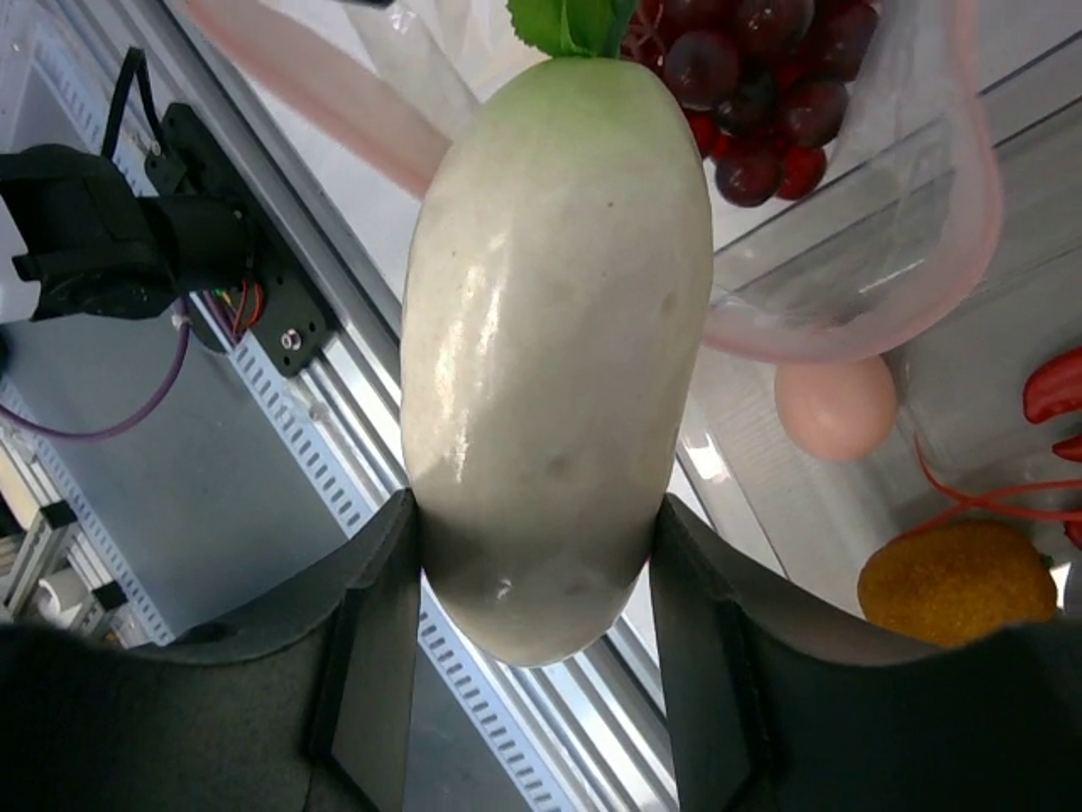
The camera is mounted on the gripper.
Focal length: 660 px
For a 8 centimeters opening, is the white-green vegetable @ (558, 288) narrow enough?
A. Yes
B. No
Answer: A
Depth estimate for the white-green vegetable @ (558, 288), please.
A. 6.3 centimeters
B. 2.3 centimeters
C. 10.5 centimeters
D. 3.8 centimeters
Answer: C
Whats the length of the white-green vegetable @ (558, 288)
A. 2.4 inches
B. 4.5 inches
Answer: B
